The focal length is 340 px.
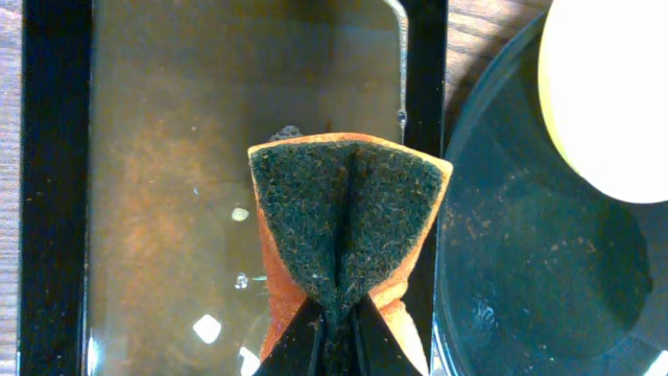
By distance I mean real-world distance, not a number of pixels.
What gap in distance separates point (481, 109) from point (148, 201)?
0.21 meters

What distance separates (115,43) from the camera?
179 mm

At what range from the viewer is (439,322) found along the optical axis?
21.2 centimetres

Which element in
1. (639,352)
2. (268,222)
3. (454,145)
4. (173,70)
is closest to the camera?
(268,222)

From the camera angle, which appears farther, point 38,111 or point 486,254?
point 486,254

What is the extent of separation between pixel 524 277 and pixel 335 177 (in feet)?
0.66

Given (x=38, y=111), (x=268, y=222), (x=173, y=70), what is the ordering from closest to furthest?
1. (x=268, y=222)
2. (x=38, y=111)
3. (x=173, y=70)

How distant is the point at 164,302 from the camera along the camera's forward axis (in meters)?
0.19

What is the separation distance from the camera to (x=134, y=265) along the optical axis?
0.18m

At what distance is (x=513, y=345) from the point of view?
0.751ft

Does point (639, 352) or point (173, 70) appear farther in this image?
point (639, 352)

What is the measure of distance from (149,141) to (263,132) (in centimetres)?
6.1

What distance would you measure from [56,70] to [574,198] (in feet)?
1.02

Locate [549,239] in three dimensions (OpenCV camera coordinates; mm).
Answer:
(147, 35, 232)

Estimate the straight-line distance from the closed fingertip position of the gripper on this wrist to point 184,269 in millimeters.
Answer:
126

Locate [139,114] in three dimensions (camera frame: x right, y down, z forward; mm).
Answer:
(-107, -40, 183)

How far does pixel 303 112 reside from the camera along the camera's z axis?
199 millimetres

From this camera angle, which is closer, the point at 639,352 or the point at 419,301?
the point at 419,301

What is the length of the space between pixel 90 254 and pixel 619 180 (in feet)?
1.07

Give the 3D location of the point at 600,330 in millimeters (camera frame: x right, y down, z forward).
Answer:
(191, 102, 242)

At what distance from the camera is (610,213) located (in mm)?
241

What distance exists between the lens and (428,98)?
0.19 m

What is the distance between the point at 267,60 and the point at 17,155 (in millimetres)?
139

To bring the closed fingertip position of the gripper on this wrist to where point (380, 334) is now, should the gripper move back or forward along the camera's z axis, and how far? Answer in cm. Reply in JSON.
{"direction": "back", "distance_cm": 2.8}

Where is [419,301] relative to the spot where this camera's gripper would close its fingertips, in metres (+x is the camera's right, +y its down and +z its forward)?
(0.049, 0.032, 0.102)

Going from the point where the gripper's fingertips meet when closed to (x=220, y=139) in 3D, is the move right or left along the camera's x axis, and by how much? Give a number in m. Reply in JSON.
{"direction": "left", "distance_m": 0.064}

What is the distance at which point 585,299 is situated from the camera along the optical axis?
9.41 inches
